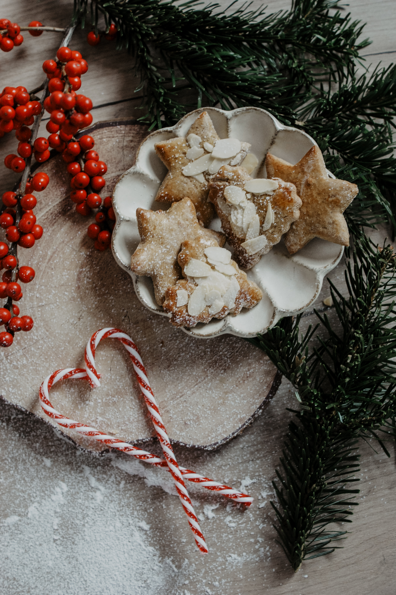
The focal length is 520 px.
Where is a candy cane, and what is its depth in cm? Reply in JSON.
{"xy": [153, 417], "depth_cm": 37.1}
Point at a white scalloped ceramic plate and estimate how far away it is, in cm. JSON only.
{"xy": [272, 268], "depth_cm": 37.2}
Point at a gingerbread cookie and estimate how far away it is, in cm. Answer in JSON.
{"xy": [197, 164], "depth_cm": 35.0}
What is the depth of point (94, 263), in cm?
38.5
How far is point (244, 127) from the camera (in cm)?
36.1
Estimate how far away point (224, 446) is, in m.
0.396
